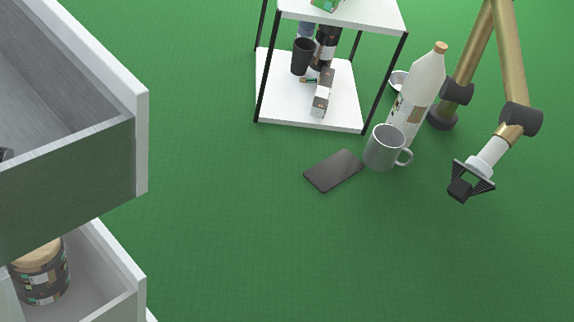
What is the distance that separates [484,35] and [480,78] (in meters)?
0.410

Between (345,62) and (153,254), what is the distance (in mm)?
856

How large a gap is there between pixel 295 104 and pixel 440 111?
419 millimetres

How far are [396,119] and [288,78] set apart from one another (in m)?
0.337

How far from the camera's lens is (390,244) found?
1147 mm

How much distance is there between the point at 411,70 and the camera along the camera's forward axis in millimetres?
1227

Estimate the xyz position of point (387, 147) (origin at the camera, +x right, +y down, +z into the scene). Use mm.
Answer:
(245, -33, 1232)

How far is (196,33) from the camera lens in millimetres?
1537

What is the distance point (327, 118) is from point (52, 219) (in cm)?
98.2

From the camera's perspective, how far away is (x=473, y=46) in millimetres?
1323

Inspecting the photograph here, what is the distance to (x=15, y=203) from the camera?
16.15 inches

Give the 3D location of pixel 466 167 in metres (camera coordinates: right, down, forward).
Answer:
(0.417, 0.016, 1.176)

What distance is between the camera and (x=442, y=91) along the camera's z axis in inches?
55.18

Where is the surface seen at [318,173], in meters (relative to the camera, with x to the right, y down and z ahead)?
(0.076, 0.031, 1.238)

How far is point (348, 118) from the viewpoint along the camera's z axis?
1.388m

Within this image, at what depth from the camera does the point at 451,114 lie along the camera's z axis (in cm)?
143.4

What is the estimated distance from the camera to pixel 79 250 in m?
0.764
